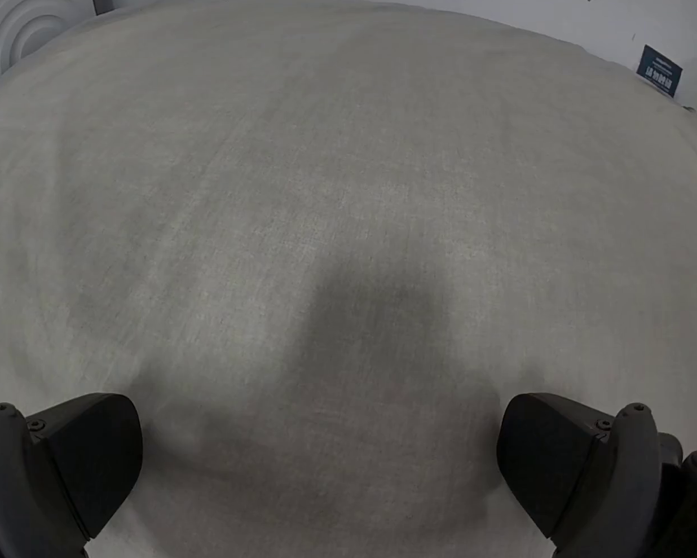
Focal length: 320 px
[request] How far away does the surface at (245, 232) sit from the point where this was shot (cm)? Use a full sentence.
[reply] Measured from the camera, the surface at (245, 232) is 11.8 centimetres away.
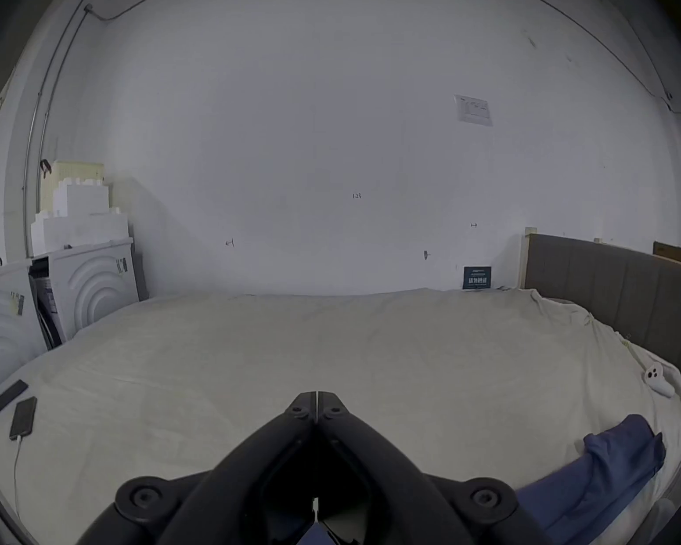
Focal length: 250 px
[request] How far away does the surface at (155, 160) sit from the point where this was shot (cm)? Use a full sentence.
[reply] Measured from the camera, the surface at (155, 160) is 107.5 centimetres away.
